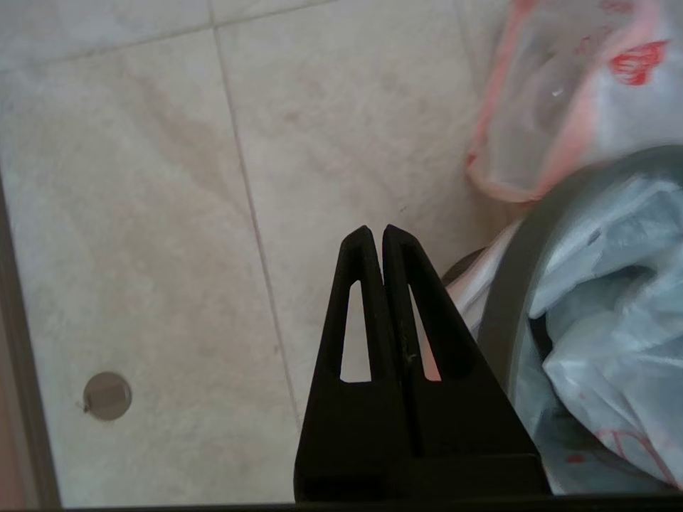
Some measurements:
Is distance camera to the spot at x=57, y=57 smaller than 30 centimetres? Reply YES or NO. NO.
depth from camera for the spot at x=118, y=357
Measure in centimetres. In this image, the depth of the spot at x=118, y=357 is roughly 58.2 centimetres.
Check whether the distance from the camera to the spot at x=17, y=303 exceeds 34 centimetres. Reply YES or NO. YES.
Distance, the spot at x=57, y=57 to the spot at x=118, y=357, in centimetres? The estimated distance from the spot at x=118, y=357 to the spot at x=57, y=57 is 40.4 centimetres.
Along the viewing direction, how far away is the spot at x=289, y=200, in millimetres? Along the camera's viewing axis, the spot at x=289, y=200 is 585 millimetres out.
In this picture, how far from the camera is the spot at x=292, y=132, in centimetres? Seen from the camera, the spot at x=292, y=132 lies at a depth of 59.0 centimetres.
